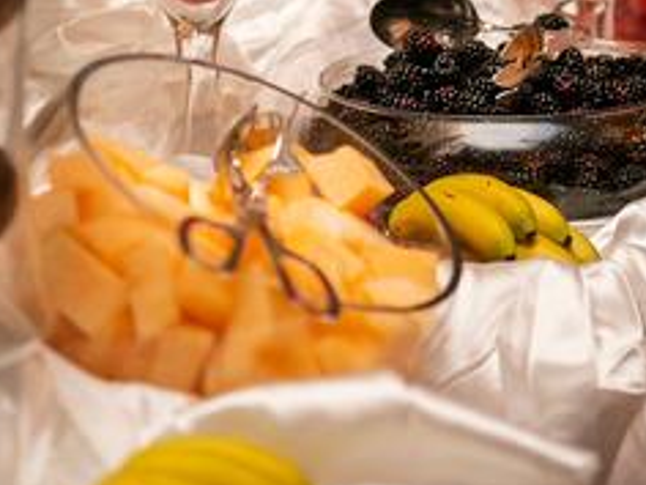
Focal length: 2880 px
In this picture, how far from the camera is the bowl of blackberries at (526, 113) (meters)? 1.69 meters
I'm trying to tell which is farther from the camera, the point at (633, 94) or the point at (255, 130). the point at (633, 94)
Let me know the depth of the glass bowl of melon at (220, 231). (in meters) 1.33 meters
